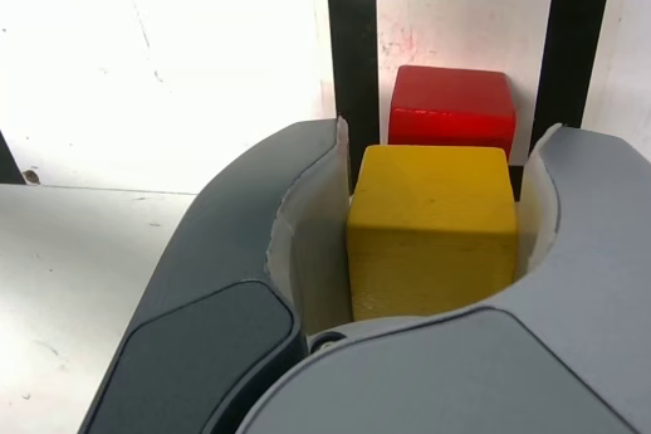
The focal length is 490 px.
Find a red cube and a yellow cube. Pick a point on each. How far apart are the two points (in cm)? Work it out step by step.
Red cube: pixel (450, 107), depth ≈ 15.8 cm
Yellow cube: pixel (432, 227), depth ≈ 11.6 cm
Gap in the image plane ≈ 3.6 cm
Depth gap = 15.8 - 11.6 = 4.2 cm
Distance = √(gap in the image plane² + depth gap²) = √(3.6² + 4.2²) = 5.5 cm
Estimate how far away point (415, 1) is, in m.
0.18
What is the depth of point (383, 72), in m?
0.19
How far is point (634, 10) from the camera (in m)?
0.17
